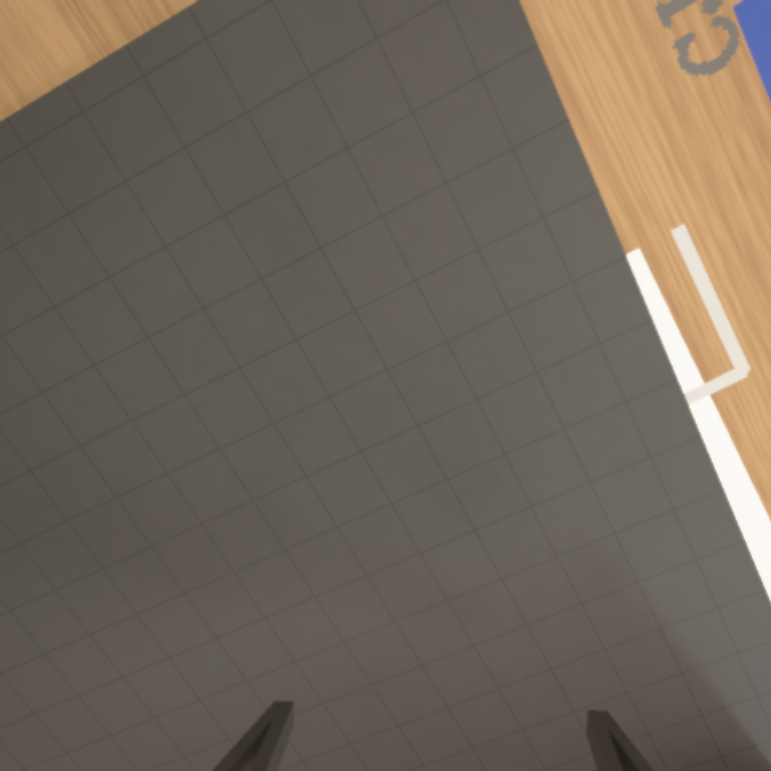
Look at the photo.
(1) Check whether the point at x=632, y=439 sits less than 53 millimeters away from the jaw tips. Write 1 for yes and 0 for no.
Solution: 0
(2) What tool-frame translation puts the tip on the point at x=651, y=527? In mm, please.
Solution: right by 60 millimeters; up by 33 millimeters; forward by 38 millimeters
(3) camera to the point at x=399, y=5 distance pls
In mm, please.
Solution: 156 millimeters
